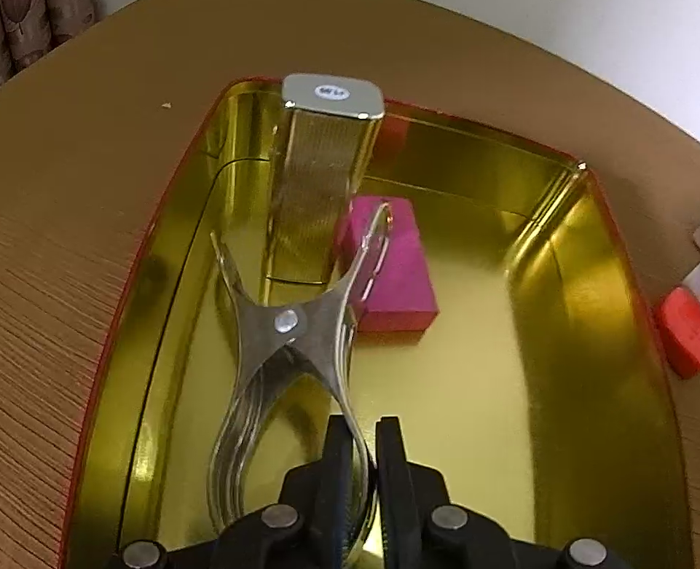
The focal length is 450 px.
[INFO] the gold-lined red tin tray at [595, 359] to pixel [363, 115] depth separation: 47 millimetres
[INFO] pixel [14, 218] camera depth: 196 millimetres
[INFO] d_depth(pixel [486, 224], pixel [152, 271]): 88 millimetres
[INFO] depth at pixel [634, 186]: 301 millimetres
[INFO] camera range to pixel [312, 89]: 126 millimetres
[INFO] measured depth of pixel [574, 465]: 162 millimetres
